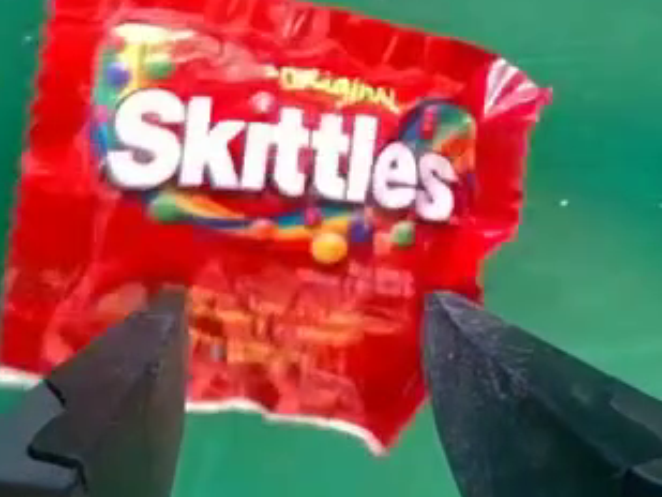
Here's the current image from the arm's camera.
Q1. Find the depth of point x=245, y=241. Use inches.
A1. 4.3 in

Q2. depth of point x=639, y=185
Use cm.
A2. 13.3 cm

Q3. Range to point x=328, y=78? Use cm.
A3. 10.8 cm

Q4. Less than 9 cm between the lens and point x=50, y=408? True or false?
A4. true

